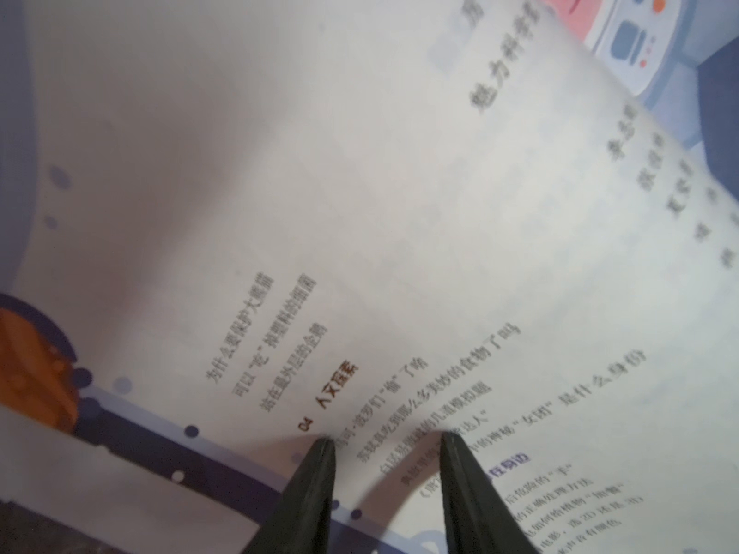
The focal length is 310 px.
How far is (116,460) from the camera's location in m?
0.093

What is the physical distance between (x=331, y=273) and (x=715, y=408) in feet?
0.333

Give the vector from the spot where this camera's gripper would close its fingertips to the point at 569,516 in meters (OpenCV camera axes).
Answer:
(0.062, 0.027, 0.006)

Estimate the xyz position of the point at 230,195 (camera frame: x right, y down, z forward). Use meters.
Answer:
(-0.031, -0.017, 0.071)

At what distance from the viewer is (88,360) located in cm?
8.7

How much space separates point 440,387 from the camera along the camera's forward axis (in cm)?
8.7

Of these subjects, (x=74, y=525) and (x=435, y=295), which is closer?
(x=435, y=295)

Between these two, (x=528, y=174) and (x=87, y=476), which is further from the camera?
(x=87, y=476)

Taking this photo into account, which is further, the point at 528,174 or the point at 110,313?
the point at 110,313

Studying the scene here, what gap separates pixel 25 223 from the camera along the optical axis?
78 mm

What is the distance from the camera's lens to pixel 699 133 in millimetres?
81

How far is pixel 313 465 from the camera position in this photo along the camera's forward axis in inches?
3.19

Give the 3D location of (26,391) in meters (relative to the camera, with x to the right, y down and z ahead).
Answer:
(-0.090, 0.028, 0.088)

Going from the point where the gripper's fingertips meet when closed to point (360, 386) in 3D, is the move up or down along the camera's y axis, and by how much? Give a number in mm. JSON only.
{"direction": "up", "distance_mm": 21}

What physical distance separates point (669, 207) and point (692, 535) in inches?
4.44

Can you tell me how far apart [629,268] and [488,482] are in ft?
0.179

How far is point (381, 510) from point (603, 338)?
82 millimetres

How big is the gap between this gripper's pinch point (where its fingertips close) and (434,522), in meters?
0.031

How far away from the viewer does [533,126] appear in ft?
0.191

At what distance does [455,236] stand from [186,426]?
0.090m

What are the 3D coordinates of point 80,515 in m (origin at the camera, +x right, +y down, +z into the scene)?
(-0.083, 0.065, 0.095)

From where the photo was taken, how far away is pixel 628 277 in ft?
0.208

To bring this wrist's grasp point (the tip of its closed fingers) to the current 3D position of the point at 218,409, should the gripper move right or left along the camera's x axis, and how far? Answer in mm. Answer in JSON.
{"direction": "left", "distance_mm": 49}

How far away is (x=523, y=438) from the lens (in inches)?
3.56

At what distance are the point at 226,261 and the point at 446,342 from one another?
0.059 metres
